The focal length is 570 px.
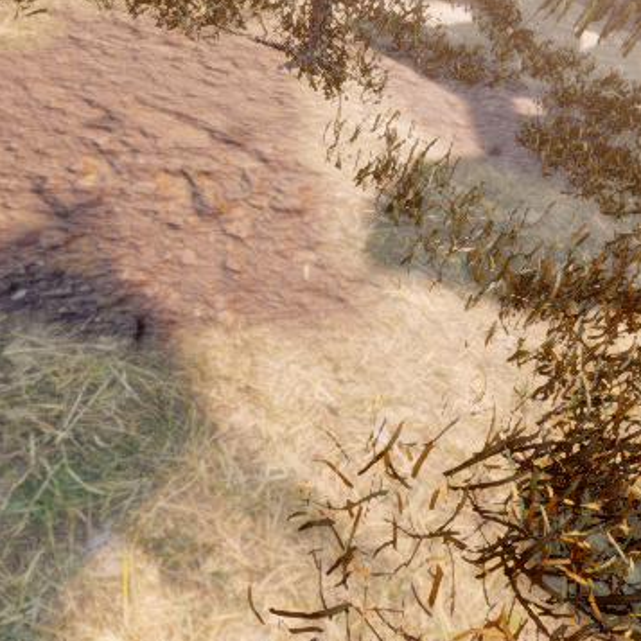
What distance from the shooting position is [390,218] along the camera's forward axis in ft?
17.9

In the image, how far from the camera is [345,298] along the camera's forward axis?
4.55 metres

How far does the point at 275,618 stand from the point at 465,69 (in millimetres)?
8327

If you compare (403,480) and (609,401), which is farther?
(609,401)

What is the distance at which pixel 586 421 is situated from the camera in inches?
156

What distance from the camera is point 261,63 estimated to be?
24.3ft

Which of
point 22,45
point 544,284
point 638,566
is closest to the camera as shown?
point 638,566

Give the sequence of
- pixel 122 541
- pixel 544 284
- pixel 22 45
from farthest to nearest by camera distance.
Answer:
pixel 22 45 → pixel 544 284 → pixel 122 541

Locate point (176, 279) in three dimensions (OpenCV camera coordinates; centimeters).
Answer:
(-109, -32, 423)

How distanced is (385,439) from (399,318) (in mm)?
1144

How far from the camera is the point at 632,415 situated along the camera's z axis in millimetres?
4353

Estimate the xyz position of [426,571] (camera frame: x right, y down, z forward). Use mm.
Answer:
(547, 1317, 3196)

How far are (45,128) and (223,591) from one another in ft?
14.6

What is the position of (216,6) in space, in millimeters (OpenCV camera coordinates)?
(-1438, -4313, 7487)

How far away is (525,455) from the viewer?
149 inches

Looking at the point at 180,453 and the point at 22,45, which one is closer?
the point at 180,453

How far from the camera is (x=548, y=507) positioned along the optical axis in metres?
3.38

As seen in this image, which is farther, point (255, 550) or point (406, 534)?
point (406, 534)

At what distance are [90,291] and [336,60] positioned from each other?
5.71m

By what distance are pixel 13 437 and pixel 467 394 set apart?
2.92 m

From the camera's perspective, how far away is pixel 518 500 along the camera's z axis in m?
3.68

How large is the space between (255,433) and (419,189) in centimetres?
348

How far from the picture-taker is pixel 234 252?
4.61 m
